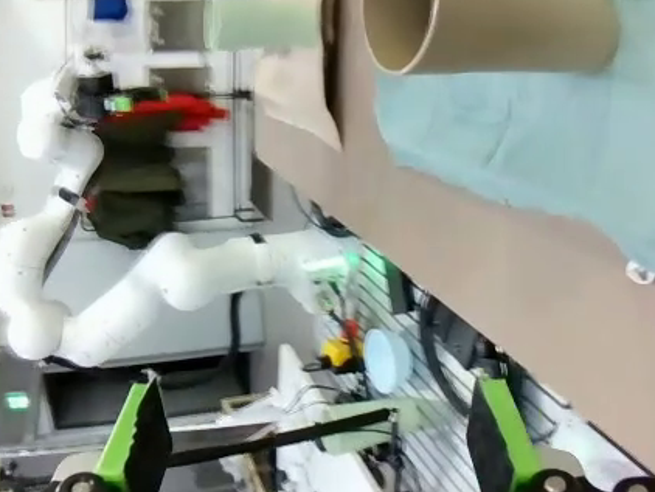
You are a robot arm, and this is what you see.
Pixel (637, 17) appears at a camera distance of 30.9 centimetres.
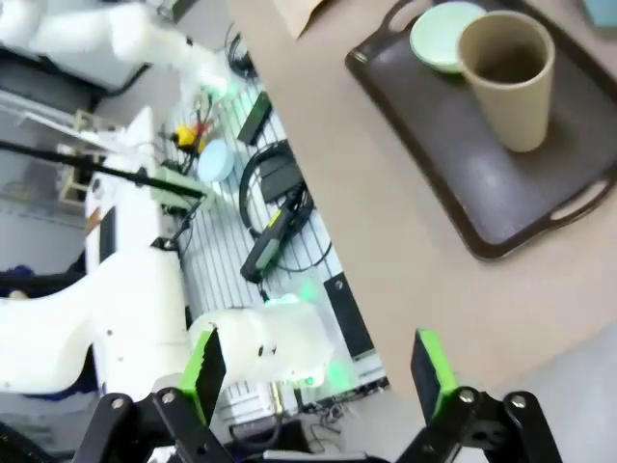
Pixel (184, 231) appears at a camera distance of 96.0 centimetres.
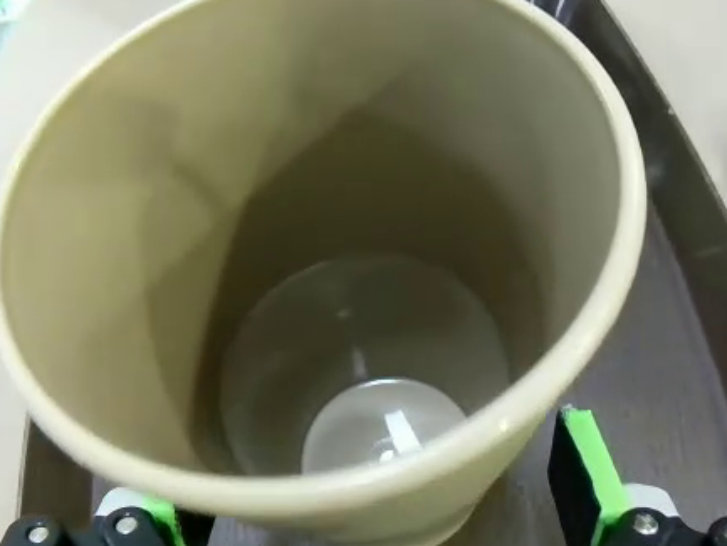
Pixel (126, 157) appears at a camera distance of 9.8 centimetres.
